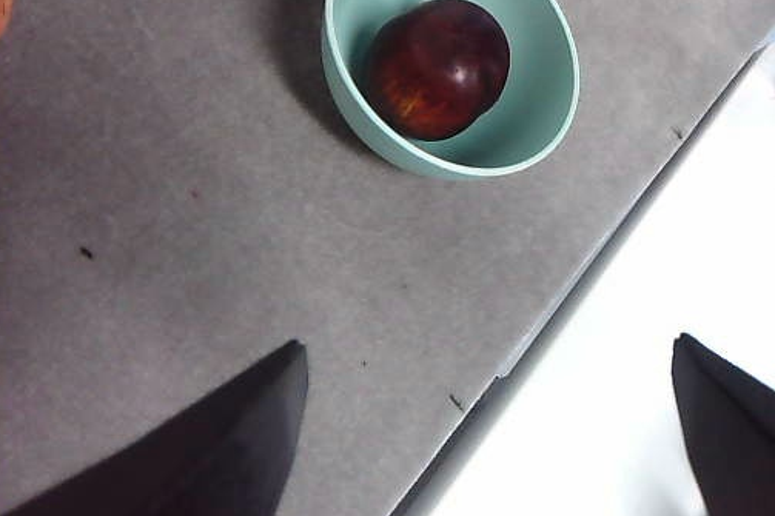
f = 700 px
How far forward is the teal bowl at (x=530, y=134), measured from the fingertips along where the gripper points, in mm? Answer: 205 mm
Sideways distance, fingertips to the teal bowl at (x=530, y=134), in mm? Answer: 17 mm right
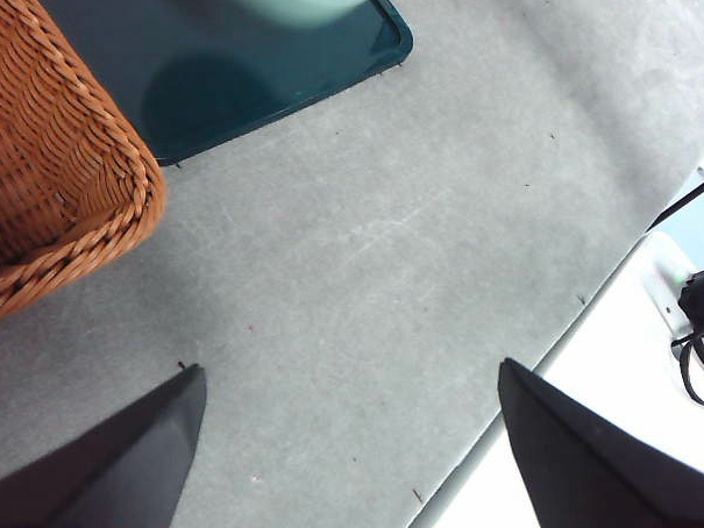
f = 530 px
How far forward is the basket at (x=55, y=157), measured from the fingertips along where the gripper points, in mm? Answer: 168 mm
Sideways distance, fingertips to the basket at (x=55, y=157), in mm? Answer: 155 mm left
